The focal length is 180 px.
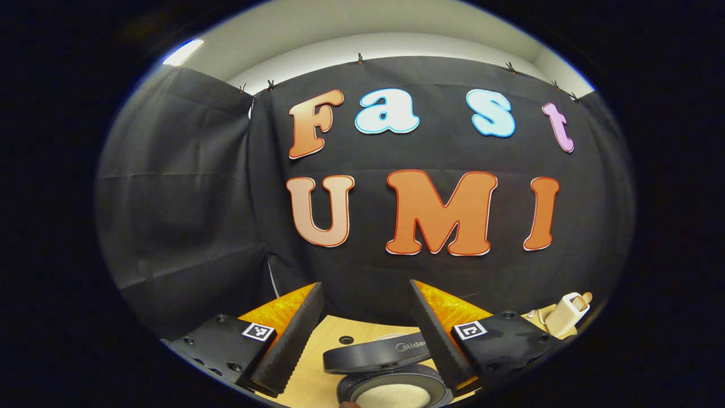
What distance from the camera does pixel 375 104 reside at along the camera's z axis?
58.5 cm

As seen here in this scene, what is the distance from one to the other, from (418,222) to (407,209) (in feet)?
0.200

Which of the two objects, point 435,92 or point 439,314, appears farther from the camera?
point 435,92

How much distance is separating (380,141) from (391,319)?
81.8cm

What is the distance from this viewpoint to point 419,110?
21.10 inches

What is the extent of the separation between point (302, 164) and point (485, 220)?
724 millimetres

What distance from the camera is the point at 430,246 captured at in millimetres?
557

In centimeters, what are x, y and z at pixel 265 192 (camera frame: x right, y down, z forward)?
(-45.4, -7.3, 77.6)

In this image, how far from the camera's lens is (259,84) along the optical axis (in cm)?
74.8

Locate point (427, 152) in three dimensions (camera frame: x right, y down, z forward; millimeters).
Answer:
(218, -202, 542)

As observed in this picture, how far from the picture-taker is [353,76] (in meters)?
0.598

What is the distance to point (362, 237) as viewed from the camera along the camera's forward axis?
0.635m

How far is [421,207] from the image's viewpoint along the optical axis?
556 millimetres

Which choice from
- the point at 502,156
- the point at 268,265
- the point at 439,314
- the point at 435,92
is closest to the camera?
the point at 439,314

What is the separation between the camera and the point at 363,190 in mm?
615

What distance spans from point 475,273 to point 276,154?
1001mm

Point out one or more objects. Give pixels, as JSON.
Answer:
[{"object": "toaster", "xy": [566, 314]}, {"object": "black rice cooker", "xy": [391, 377]}]

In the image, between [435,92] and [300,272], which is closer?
[435,92]
